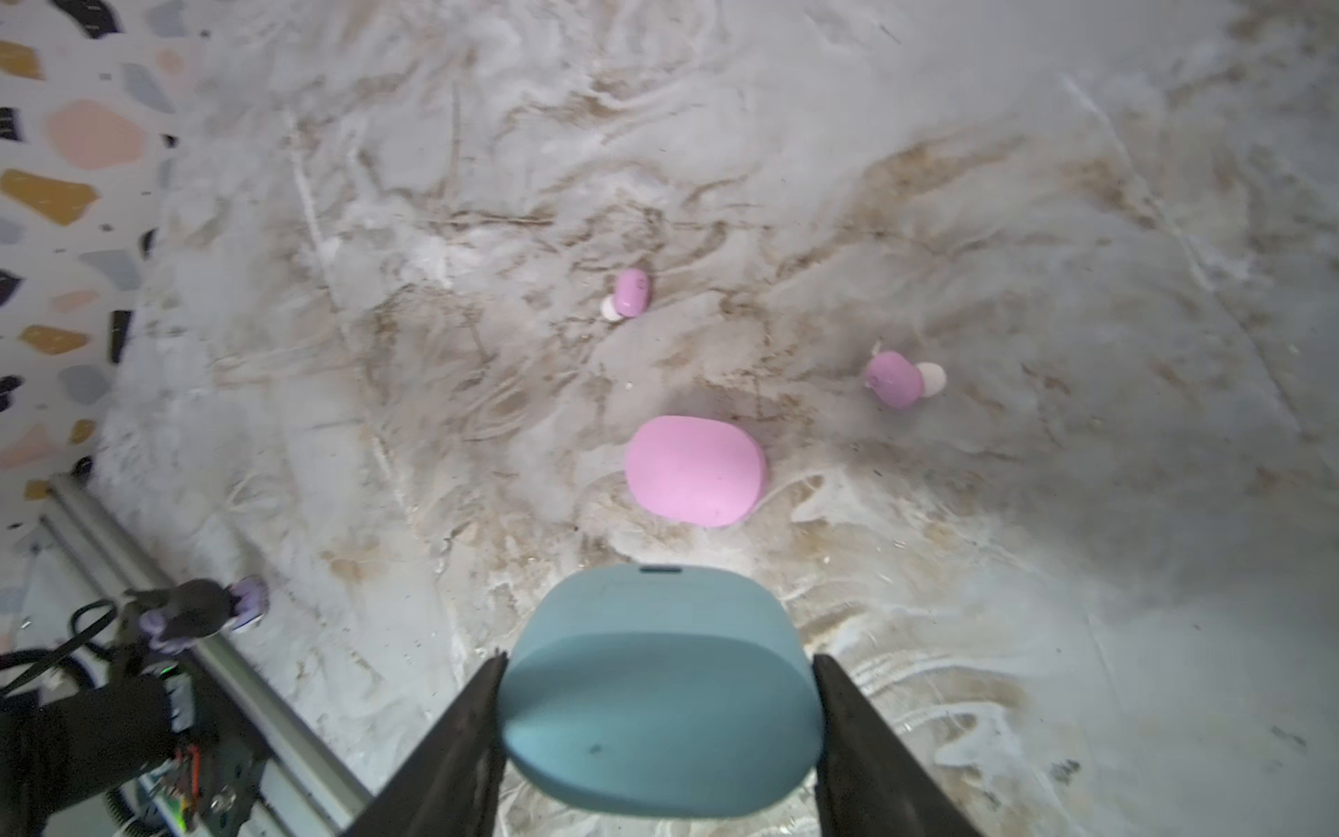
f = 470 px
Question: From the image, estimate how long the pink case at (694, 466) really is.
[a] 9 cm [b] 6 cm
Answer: [b]

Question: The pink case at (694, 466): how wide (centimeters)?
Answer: 4 cm

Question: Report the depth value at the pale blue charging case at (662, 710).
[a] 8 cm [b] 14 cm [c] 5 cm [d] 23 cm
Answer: [a]

